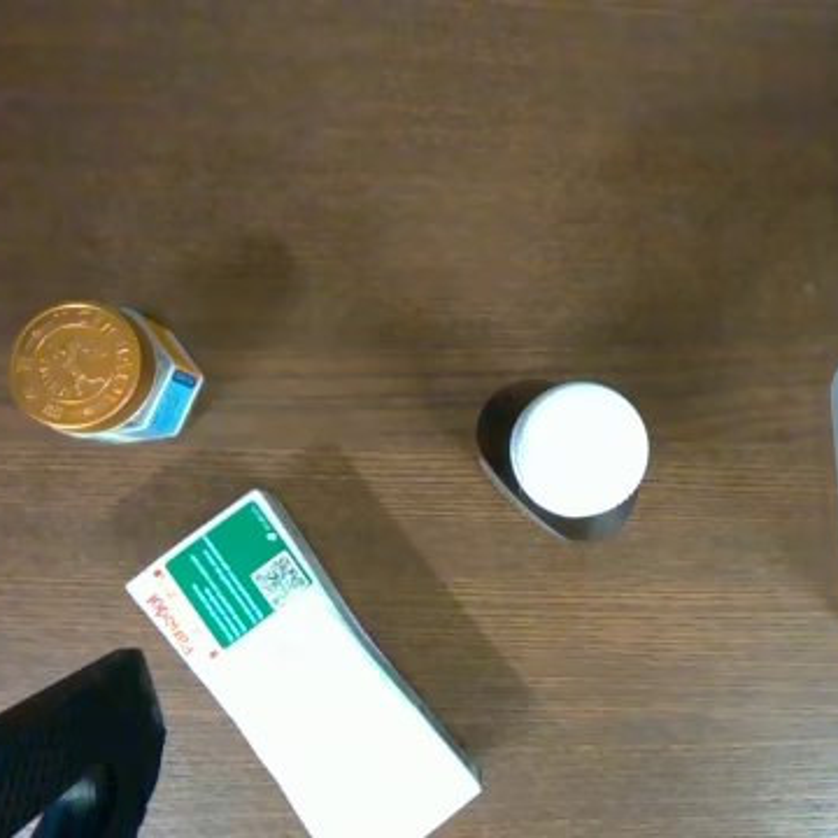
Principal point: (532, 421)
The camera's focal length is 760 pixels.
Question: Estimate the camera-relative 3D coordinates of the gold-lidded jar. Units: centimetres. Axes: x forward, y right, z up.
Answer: [22.1, -13.0, 1.5]

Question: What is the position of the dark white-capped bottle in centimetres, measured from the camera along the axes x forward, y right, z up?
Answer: [16.4, 1.0, -0.7]

